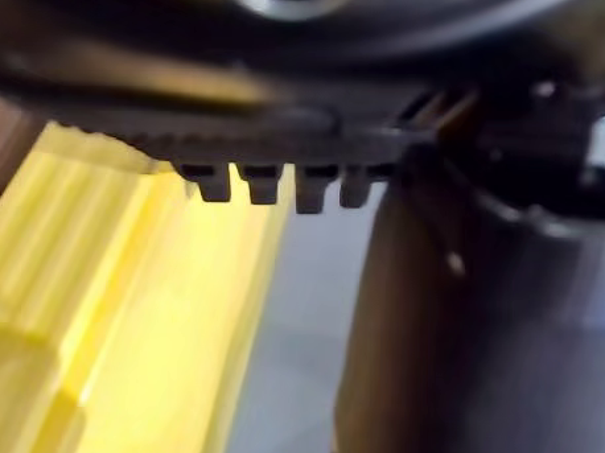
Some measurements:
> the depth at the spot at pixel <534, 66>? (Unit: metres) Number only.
0.049
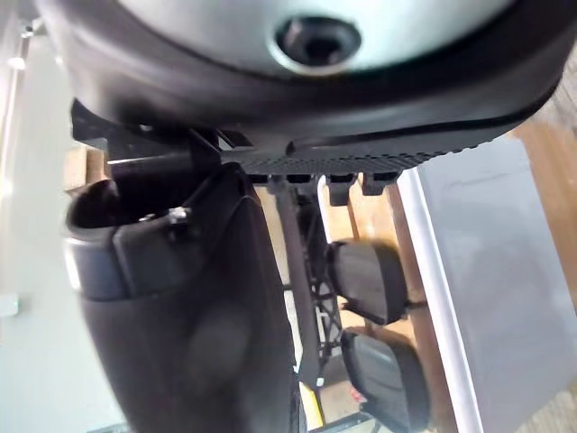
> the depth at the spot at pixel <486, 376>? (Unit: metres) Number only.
0.432
